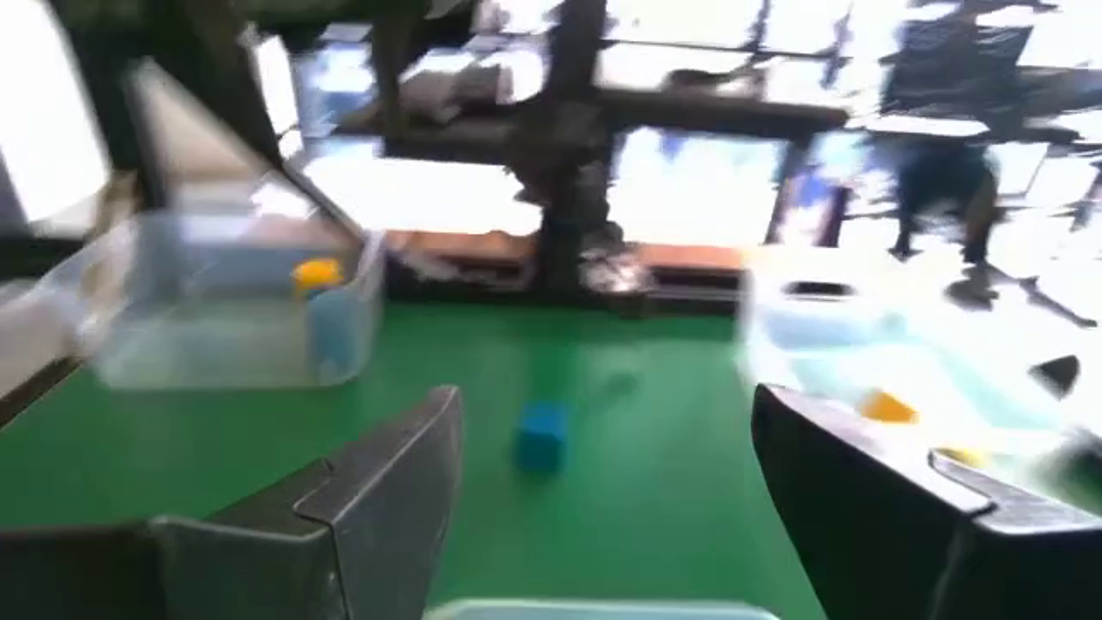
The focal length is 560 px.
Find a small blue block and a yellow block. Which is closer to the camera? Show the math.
Small blue block: at (541, 433), depth: about 33.7 cm
Yellow block: at (885, 410), depth: about 38.1 cm
Comparison: 33.7 < 38.1
Closer to the camera: small blue block
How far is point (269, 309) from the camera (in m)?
0.484
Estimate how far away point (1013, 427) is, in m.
0.333
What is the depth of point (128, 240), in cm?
43.0
